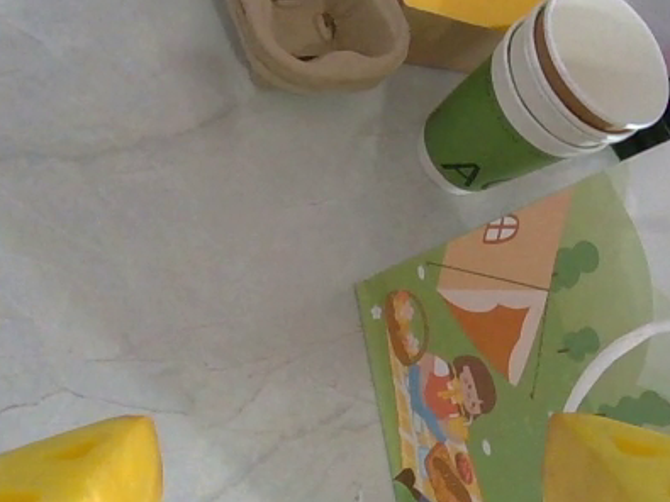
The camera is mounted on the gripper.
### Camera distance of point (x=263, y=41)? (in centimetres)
Depth: 34.9 centimetres.

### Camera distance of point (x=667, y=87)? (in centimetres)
Depth: 35.8 centimetres.

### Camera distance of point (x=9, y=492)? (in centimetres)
Depth: 7.3 centimetres.

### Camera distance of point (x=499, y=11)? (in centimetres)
Depth: 47.7 centimetres.

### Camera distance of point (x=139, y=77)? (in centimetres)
Depth: 37.4 centimetres.

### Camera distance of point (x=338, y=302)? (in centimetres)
Depth: 39.5 centimetres.

